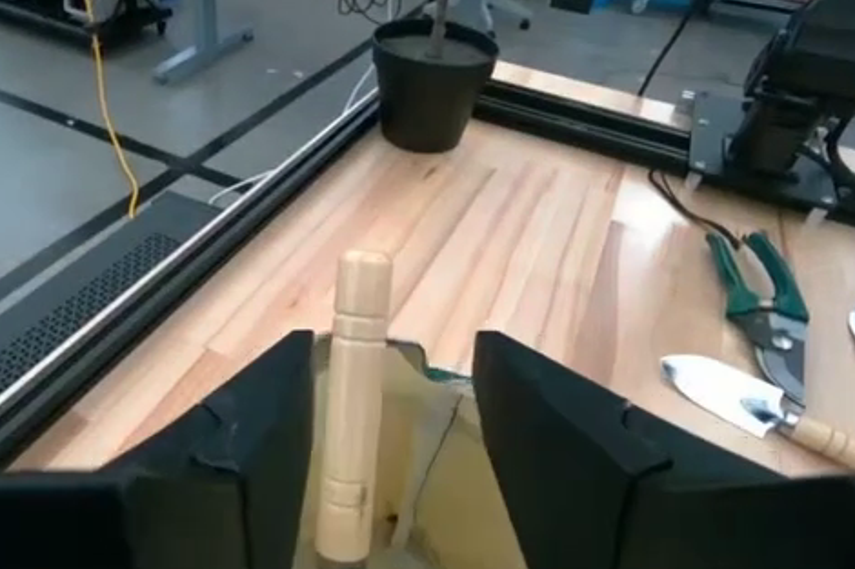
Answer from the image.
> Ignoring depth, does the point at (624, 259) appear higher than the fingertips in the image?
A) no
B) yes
B) yes
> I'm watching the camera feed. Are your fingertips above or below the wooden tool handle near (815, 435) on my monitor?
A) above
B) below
A) above
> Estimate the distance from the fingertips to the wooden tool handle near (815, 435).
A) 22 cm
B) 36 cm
B) 36 cm
